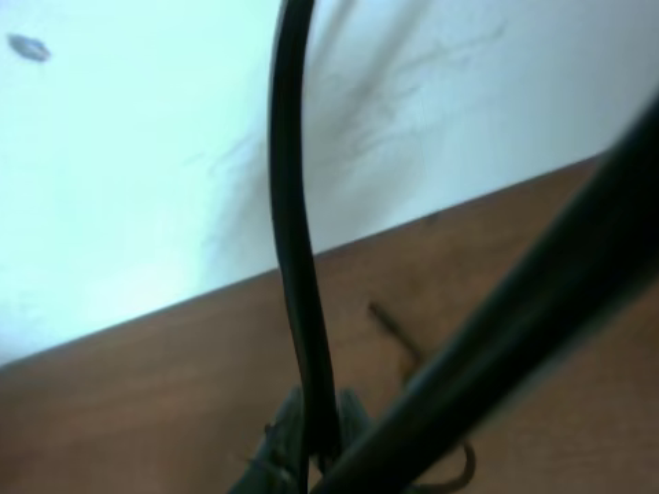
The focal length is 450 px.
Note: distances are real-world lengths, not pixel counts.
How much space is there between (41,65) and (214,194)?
0.165 m

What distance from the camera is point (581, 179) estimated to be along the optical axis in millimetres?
405

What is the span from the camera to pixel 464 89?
0.322m

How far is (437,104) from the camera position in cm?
33.4

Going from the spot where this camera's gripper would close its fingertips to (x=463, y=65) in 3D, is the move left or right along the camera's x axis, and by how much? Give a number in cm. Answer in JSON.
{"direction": "right", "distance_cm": 9.2}

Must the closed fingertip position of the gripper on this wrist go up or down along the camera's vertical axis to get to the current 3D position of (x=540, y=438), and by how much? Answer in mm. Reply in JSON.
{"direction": "down", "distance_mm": 114}

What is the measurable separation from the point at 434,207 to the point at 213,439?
352 millimetres

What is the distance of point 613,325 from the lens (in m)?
0.349

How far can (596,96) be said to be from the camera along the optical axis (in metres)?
0.341

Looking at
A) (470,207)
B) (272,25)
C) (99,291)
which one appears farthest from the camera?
(99,291)

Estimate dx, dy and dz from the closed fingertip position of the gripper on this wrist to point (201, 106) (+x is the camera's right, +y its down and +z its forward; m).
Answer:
(-0.090, -0.134, 0.217)

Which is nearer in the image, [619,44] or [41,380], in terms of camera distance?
[619,44]

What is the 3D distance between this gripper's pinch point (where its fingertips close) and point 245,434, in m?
0.429

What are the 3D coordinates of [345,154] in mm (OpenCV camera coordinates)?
(13, -77, 373)

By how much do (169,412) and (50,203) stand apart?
29.1 cm

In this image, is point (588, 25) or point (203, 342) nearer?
point (588, 25)

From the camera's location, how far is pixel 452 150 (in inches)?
14.99

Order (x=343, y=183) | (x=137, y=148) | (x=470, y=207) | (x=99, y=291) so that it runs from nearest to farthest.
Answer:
(x=137, y=148) < (x=343, y=183) < (x=470, y=207) < (x=99, y=291)

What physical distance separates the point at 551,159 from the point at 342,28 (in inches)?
9.64

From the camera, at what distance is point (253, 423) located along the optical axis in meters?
0.480

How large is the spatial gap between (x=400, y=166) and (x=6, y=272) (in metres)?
0.445

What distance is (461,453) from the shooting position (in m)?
0.368

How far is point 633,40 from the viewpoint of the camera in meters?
0.297

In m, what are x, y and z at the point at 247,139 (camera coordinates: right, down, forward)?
(-0.063, -0.084, 0.346)

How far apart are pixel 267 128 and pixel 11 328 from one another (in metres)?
0.551

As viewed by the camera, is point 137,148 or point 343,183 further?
point 343,183

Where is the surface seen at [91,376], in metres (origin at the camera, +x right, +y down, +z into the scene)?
(-0.348, 0.190, 0.647)
